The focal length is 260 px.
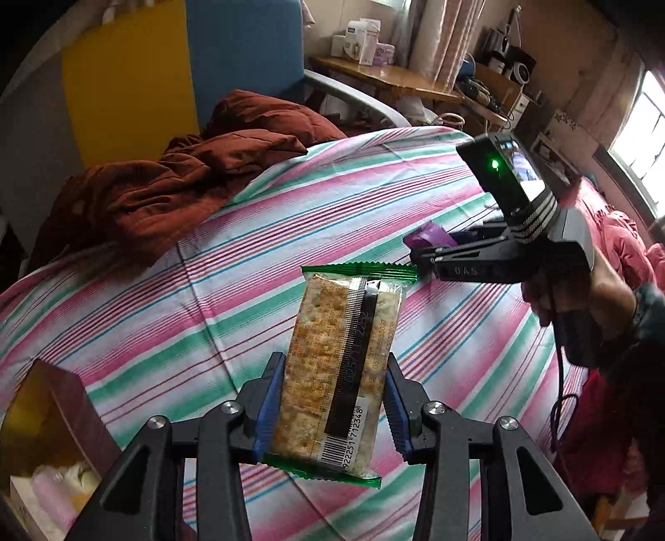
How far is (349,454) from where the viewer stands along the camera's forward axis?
0.288 ft

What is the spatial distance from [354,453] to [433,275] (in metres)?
0.216

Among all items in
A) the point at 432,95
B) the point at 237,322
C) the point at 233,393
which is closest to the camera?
the point at 233,393

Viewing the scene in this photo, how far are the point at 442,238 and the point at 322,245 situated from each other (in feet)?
0.422

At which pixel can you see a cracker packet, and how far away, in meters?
(341, 371), 0.102 meters

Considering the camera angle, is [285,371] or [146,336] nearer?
[285,371]

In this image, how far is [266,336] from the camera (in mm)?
199

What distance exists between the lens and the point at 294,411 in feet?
0.312

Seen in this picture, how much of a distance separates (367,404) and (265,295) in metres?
0.147

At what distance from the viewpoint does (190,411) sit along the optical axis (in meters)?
0.156

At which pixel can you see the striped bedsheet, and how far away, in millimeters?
(166, 300), 196 millimeters

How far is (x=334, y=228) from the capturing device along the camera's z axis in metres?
0.270

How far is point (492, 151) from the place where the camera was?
120 mm

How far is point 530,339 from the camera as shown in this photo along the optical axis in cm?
23.6

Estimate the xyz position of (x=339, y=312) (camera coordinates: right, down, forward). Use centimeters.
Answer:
(0.4, 0.9, 11.2)

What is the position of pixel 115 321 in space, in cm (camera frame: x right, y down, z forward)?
(-20.3, 2.8, 17.5)

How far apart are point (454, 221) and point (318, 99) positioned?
3.500ft

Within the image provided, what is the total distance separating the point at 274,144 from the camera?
0.886 ft

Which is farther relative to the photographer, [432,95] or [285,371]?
[432,95]
